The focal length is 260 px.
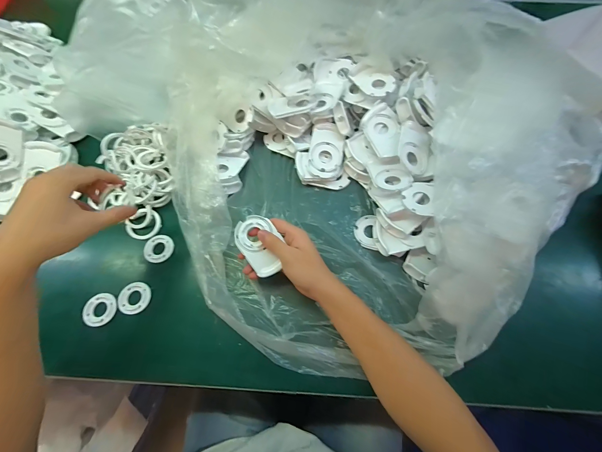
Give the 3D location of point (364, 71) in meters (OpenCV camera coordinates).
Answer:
(0.111, -0.271, 0.454)

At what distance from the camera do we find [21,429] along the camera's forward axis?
0.258 meters

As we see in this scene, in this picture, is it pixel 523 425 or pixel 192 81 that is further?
pixel 523 425

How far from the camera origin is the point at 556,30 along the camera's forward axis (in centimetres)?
58.2

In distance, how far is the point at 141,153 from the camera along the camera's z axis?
44.3cm

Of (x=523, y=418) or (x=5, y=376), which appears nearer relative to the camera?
(x=5, y=376)

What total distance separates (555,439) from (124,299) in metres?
1.045

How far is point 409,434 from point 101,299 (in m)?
0.441

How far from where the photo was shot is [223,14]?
442 millimetres

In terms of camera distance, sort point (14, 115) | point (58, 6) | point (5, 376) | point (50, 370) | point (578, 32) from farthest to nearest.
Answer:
point (58, 6)
point (578, 32)
point (14, 115)
point (50, 370)
point (5, 376)

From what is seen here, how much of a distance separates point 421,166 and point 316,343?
298 mm

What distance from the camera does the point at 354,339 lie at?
0.326 metres

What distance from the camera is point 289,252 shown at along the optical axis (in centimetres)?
33.2

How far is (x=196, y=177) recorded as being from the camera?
0.411 m

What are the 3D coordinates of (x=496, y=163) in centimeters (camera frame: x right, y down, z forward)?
(22.5, -7.2, 29.9)

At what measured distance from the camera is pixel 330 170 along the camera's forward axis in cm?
44.2

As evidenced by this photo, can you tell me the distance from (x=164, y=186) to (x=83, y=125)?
0.618 feet

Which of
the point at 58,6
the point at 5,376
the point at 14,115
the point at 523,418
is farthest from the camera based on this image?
the point at 58,6

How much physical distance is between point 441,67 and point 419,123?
0.325ft

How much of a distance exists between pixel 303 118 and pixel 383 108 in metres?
0.136

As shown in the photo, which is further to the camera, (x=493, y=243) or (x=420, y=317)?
(x=420, y=317)

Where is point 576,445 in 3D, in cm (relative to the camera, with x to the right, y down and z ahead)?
(67.3, 53.6, 63.2)

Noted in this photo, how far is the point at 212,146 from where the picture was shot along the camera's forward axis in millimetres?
441
